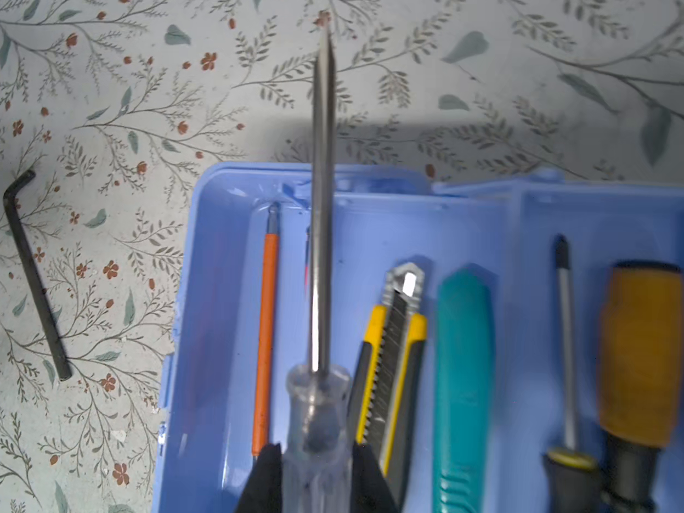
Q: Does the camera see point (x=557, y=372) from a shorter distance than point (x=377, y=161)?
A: Yes.
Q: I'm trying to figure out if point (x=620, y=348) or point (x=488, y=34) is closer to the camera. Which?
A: Point (x=620, y=348), by the look of it.
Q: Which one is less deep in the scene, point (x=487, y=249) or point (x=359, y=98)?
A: Point (x=487, y=249) is nearer the lens.
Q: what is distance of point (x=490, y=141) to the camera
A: It's about 26.5 cm away.
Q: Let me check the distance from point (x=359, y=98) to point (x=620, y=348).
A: About 23.0 cm.
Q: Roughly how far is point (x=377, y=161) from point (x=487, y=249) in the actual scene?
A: roughly 12.4 cm
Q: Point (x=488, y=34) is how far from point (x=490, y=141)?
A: It's about 7.4 cm.
